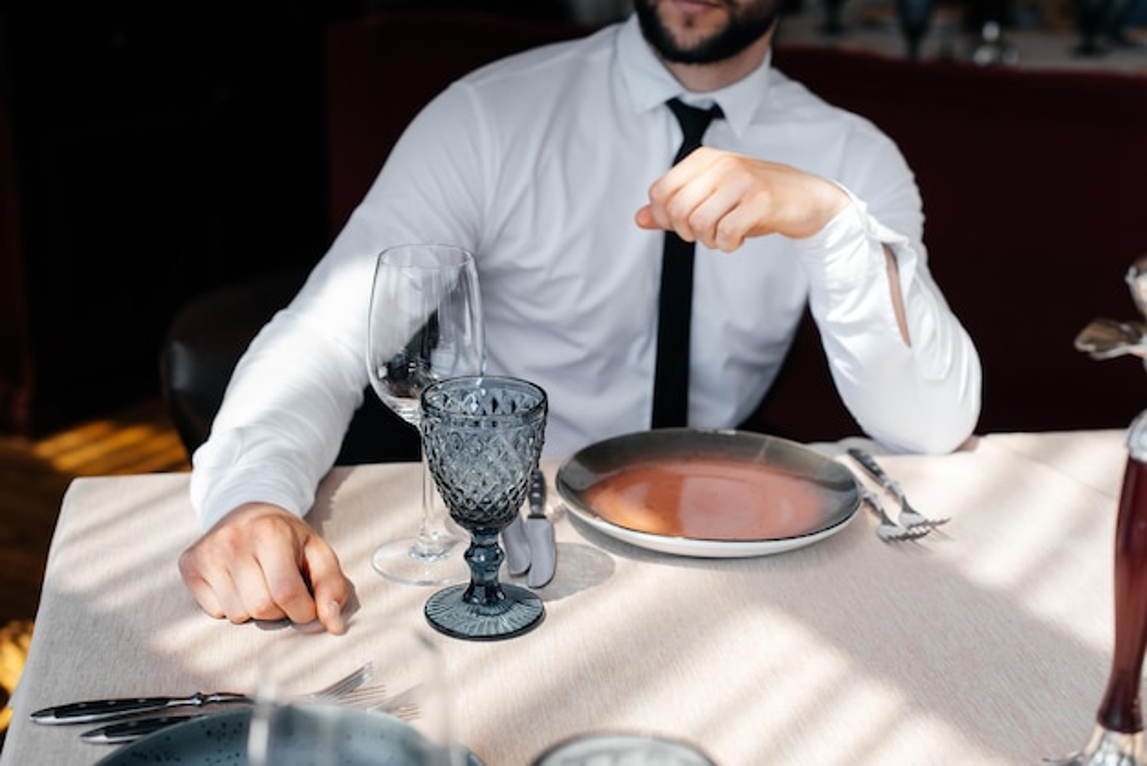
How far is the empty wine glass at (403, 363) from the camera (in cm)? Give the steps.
Edges: (424, 245), (424, 586)
Actual size across the view: about 24.8 cm
Size in the image = 586 - 245 = 341 px
Focal length: about 1470 px
Depth = focal length * actual size / size in the image = 1470 * 24.8 / 341 = 106.9 cm
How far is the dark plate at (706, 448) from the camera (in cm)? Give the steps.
Edges: (556, 488), (860, 499)
Actual size across the view: about 24.9 cm
Size in the image = sqrt((860 - 556)^2 + (499 - 488)^2) = 304 px
Depth = focal length * actual size / size in the image = 1470 * 24.9 / 304 = 120.4 cm
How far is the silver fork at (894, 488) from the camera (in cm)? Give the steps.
Edges: (846, 450), (938, 526)
Actual size across the view: about 10.1 cm
Size in the image = sqrt((938 - 846)^2 + (526 - 450)^2) = 119 px
Depth = focal length * actual size / size in the image = 1470 * 10.1 / 119 = 124.8 cm
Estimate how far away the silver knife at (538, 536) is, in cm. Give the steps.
Edges: (537, 469), (542, 588)
Actual size across the view: about 8.7 cm
Size in the image = sqrt((542 - 537)^2 + (588 - 469)^2) = 119 px
Depth = focal length * actual size / size in the image = 1470 * 8.7 / 119 = 107.5 cm
